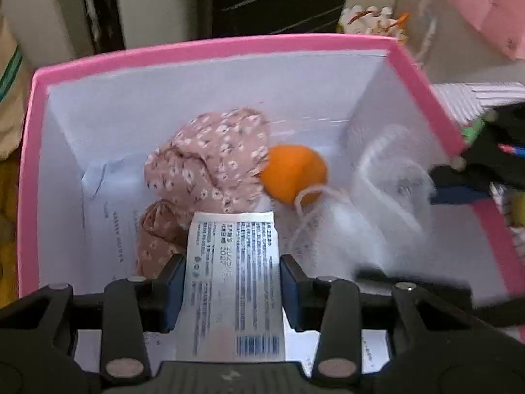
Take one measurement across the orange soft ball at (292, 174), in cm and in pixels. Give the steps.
True size ≈ 4.2 cm
Edge pixels: (278, 202), (308, 147)
Size in pixels = √((308 − 278)² + (202 − 147)²) = 63 px
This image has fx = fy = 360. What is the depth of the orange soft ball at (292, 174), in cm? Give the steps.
Distance = focal length × true size / size in pixels = 360 × 4.2 / 63 = 24.0 cm
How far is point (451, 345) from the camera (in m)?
0.061
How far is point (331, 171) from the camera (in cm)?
26.6
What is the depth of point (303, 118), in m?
0.239
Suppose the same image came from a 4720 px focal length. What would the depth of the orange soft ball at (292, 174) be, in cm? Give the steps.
Distance = focal length × true size / size in pixels = 4720 × 4.2 / 63 = 314.7 cm
